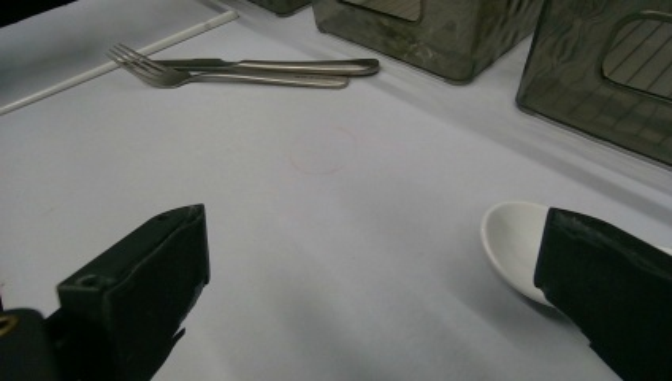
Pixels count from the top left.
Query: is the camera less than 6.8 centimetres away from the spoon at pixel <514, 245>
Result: no
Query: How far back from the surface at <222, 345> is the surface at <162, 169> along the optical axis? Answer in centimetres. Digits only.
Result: 7.4
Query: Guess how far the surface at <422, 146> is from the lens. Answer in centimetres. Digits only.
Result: 18.7
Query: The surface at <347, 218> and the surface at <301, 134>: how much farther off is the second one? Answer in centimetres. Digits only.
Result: 4.5
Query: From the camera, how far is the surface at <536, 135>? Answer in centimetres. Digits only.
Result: 18.1
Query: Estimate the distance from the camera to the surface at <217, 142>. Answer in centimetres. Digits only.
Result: 21.6
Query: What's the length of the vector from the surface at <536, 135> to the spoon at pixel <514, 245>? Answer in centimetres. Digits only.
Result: 7.6
